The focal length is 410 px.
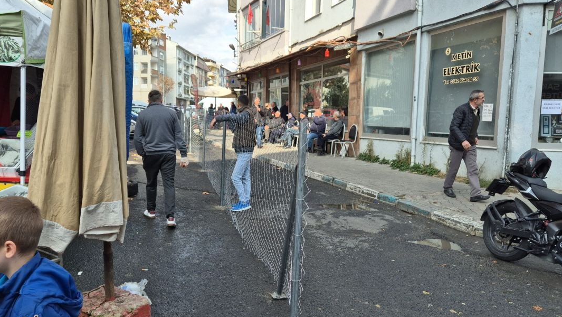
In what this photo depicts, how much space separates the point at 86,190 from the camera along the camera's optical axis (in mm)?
2609

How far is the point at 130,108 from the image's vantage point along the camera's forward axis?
6.33 metres

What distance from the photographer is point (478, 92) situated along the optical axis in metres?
7.03

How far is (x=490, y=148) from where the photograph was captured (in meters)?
8.75

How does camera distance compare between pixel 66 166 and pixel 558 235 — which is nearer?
pixel 66 166

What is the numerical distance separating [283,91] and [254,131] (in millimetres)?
14423

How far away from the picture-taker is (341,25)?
47.9ft

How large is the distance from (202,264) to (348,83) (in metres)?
11.4

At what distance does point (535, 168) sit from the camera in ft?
14.5

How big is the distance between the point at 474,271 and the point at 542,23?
6.15m

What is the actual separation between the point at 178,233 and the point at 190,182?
13.0 feet

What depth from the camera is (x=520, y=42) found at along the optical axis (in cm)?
823

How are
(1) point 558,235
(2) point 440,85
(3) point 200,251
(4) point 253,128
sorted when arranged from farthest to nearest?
1. (2) point 440,85
2. (4) point 253,128
3. (3) point 200,251
4. (1) point 558,235

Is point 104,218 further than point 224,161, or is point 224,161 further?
point 224,161

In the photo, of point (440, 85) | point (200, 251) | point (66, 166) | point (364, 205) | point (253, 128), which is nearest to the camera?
point (66, 166)

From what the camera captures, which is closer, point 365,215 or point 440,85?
point 365,215

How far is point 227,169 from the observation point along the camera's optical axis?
25.2 ft

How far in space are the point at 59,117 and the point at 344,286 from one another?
2.87m

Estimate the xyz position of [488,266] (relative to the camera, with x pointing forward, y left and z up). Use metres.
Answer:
(4.60, -2.33, -1.21)

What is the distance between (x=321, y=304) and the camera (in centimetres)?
358

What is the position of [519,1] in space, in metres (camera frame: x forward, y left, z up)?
(8.16, -4.69, 3.08)

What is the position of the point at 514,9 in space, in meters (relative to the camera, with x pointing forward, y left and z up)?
(8.31, -4.68, 2.99)

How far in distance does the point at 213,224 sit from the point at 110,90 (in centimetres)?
366
